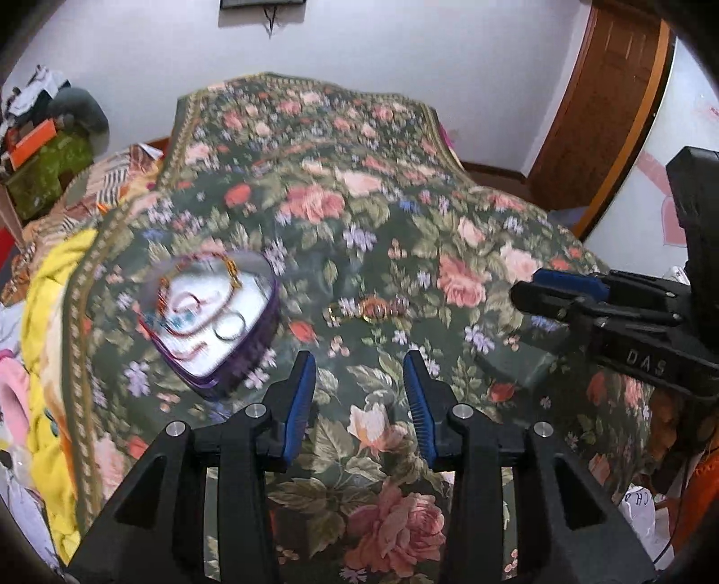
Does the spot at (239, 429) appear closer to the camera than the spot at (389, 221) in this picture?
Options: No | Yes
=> Yes
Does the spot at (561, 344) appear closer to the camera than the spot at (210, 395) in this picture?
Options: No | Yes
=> No
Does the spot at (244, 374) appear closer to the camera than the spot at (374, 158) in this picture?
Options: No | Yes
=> Yes
